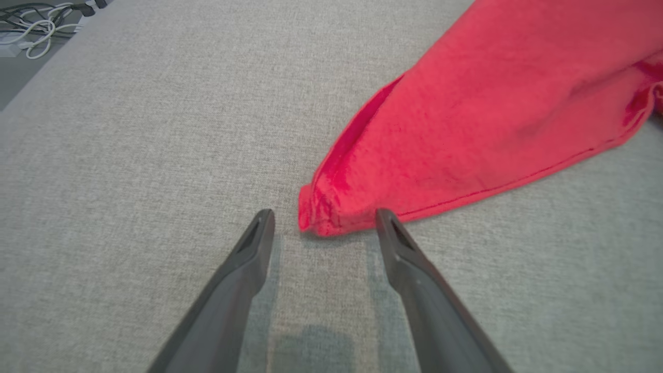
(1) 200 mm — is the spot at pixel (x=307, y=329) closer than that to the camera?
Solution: Yes.
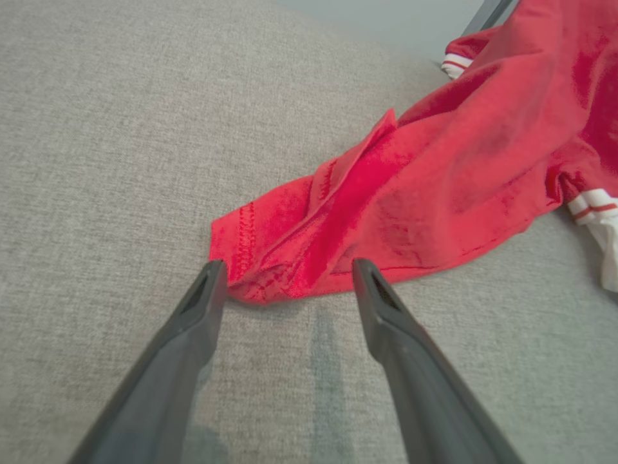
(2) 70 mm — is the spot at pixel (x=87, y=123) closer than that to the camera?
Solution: No.
